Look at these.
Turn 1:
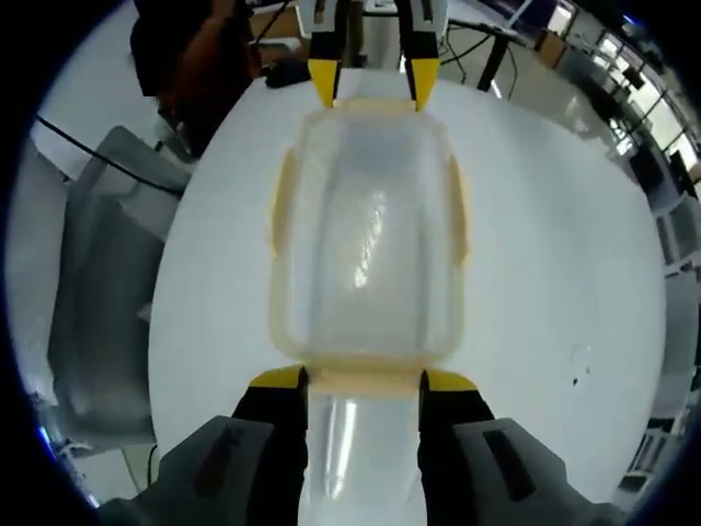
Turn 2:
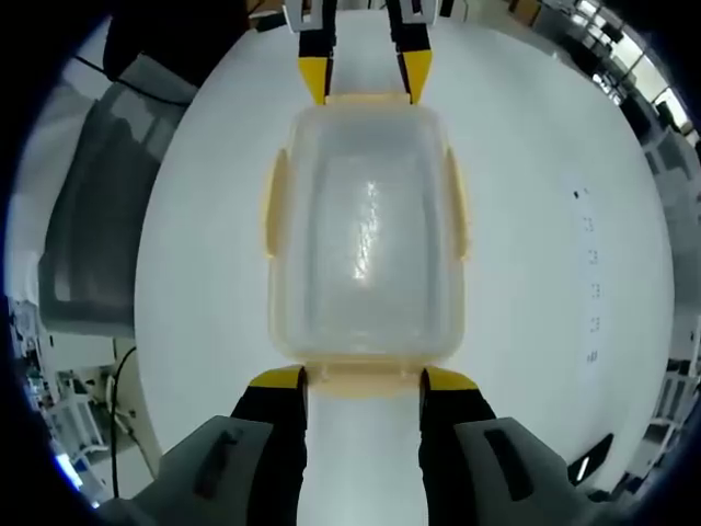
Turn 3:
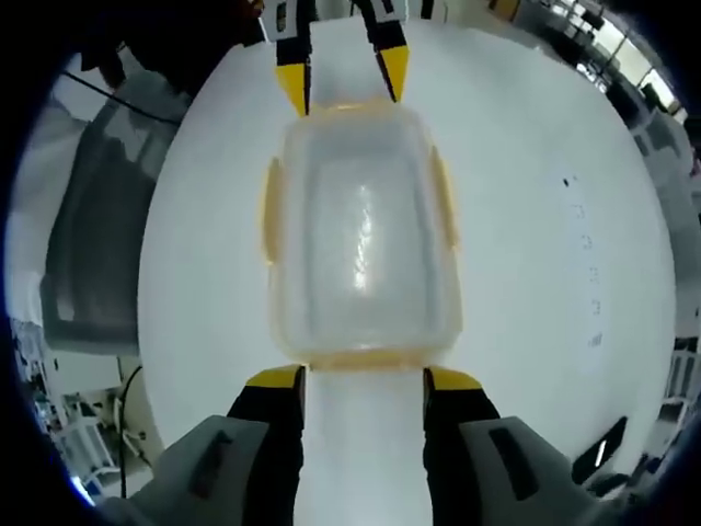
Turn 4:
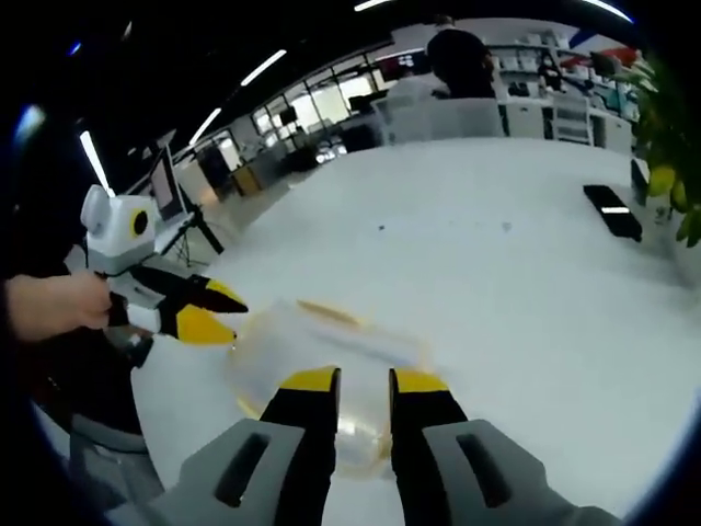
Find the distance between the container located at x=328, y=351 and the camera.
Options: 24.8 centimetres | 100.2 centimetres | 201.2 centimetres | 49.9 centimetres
24.8 centimetres
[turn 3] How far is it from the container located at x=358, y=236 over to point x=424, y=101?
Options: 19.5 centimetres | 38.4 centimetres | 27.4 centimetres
19.5 centimetres
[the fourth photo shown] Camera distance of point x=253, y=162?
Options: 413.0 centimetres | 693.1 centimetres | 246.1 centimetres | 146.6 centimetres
413.0 centimetres
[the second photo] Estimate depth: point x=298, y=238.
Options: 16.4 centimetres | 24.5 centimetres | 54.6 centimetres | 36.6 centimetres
16.4 centimetres
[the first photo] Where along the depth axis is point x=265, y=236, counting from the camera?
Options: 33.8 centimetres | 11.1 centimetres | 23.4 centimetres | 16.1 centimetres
23.4 centimetres
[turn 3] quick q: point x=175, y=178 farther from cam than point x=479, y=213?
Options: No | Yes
Yes
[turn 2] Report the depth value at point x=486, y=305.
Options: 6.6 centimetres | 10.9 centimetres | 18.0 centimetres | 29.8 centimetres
18.0 centimetres
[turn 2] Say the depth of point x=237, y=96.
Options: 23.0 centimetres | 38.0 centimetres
23.0 centimetres
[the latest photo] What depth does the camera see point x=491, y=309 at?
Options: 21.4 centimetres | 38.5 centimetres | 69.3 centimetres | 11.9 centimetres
21.4 centimetres
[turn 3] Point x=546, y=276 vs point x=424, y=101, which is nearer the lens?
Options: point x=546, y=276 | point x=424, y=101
point x=546, y=276
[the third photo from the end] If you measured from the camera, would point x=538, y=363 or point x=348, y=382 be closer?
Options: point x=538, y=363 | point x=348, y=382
point x=348, y=382
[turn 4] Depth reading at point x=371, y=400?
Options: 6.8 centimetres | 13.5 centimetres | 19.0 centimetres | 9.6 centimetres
19.0 centimetres
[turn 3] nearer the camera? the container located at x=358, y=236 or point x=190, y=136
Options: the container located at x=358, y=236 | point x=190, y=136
the container located at x=358, y=236
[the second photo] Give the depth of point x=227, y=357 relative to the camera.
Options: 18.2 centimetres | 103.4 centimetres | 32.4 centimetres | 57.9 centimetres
18.2 centimetres
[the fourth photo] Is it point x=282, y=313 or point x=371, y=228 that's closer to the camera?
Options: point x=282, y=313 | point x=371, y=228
point x=282, y=313
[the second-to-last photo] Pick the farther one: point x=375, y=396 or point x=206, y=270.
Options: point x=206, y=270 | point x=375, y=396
point x=206, y=270
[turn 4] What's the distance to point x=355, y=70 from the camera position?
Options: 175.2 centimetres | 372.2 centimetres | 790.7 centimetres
372.2 centimetres
